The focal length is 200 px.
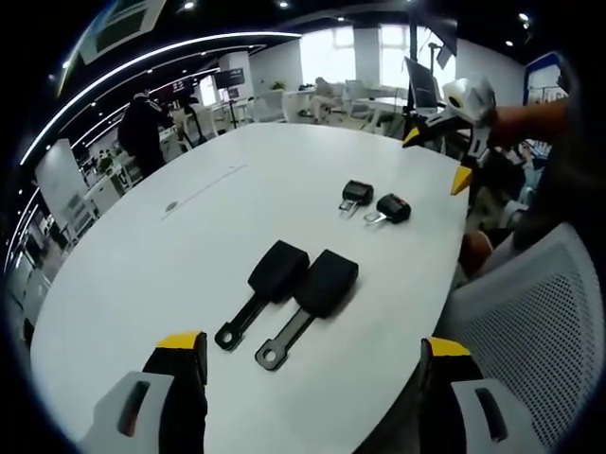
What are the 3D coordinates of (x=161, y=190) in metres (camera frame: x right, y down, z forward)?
(-0.495, -0.170, 0.504)

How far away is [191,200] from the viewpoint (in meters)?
0.422

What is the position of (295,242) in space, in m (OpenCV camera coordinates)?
(-0.026, 0.000, 0.303)

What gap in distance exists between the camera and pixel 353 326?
0.691 ft

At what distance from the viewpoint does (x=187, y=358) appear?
0.221ft

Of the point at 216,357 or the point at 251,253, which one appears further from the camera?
the point at 251,253

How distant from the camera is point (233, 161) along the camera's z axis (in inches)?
21.94

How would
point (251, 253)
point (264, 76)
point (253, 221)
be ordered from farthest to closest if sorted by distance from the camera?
point (264, 76) → point (253, 221) → point (251, 253)

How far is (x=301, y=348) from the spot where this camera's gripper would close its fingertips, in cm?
10.2

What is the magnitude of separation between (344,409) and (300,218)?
28.5cm

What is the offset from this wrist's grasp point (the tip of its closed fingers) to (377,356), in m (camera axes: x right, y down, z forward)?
(0.065, 0.063, 0.069)

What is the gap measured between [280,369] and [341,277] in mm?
124

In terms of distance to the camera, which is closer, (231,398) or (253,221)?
(231,398)

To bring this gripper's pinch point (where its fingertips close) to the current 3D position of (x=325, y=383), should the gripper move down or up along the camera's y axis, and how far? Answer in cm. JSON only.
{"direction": "down", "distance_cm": 8.6}

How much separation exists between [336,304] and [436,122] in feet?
1.105

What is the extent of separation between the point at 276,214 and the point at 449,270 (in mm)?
300

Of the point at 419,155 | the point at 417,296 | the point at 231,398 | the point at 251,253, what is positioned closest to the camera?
the point at 231,398

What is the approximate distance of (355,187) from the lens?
35.7cm

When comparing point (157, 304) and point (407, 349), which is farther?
point (157, 304)

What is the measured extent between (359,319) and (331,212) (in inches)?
7.55

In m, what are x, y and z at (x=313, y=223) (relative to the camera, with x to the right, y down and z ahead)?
(0.001, -0.031, 0.329)

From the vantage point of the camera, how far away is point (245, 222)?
0.345m

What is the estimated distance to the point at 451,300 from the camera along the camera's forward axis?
222 millimetres

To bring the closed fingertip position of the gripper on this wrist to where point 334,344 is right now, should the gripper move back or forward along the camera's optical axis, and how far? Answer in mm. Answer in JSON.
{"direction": "forward", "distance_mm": 83}

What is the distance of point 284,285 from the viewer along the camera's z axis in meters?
0.233

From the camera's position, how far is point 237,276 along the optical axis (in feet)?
0.879

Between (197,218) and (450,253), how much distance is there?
0.475 m
